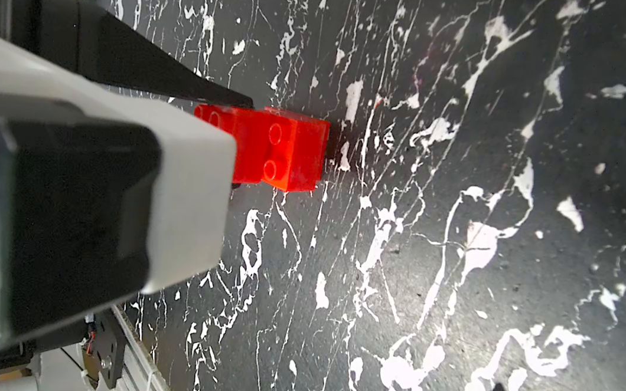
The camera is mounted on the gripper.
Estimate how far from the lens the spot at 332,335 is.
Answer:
22.0 cm, roughly.
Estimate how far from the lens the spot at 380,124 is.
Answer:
19.3 cm, roughly.
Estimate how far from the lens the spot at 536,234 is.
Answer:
14.2 cm, roughly.
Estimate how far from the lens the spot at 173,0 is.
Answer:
34.7 cm, roughly.
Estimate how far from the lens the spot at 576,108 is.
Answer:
13.1 cm, roughly.
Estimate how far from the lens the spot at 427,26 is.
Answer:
17.3 cm, roughly.
